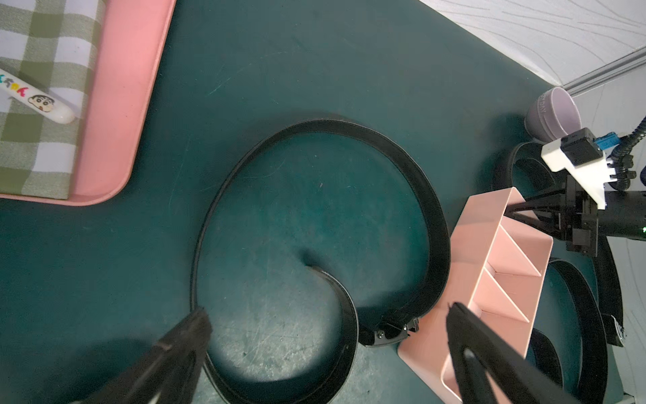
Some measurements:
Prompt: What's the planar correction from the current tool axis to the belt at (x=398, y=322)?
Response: right 93 millimeters; down 160 millimeters

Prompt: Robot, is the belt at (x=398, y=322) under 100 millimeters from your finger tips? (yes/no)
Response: no

